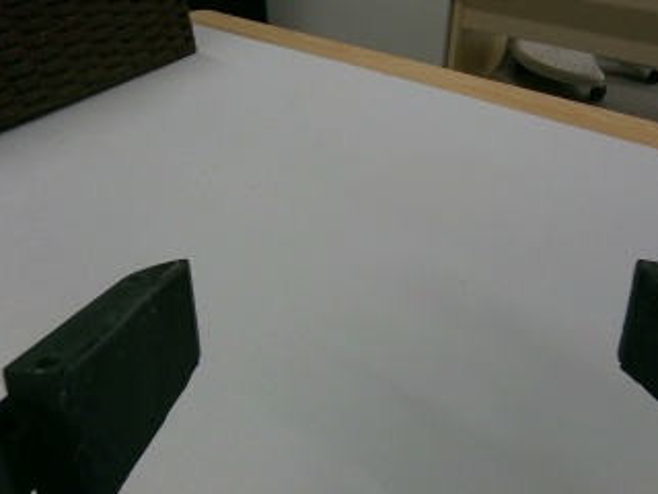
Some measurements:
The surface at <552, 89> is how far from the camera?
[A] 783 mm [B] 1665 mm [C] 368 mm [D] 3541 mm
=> B
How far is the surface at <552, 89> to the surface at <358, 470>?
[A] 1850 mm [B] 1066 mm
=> A
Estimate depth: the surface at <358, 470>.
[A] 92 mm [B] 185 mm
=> B
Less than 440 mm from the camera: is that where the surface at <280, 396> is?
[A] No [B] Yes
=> B
